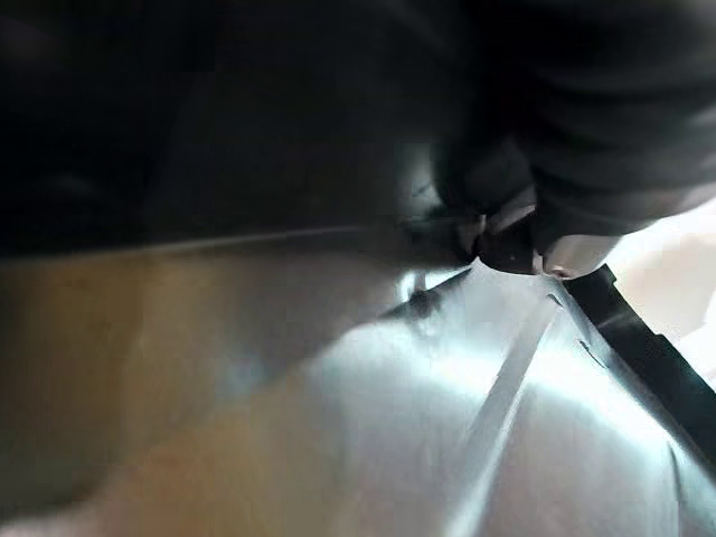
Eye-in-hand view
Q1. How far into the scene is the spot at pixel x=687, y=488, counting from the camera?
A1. About 16.0 cm

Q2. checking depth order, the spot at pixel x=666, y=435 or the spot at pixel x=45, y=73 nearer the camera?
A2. The spot at pixel x=45, y=73

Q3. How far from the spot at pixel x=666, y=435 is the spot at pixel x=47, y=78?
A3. About 26.3 cm

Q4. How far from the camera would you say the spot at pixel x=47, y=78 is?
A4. About 2.6 cm

